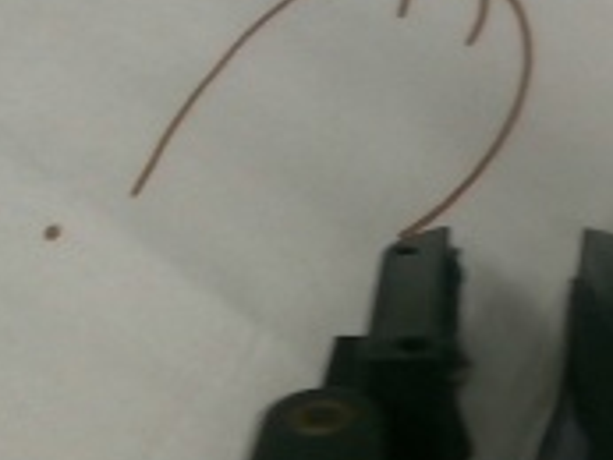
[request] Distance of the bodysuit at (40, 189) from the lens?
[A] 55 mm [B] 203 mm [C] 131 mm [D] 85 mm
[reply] [C] 131 mm
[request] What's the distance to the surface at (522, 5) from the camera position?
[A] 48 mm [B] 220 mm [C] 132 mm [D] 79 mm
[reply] [C] 132 mm
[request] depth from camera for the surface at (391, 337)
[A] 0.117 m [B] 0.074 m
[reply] [B] 0.074 m
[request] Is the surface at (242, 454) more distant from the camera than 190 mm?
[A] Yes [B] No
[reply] [B] No
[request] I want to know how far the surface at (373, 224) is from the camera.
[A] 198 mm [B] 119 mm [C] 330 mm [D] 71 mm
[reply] [B] 119 mm
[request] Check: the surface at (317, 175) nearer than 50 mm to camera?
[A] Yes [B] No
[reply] [B] No
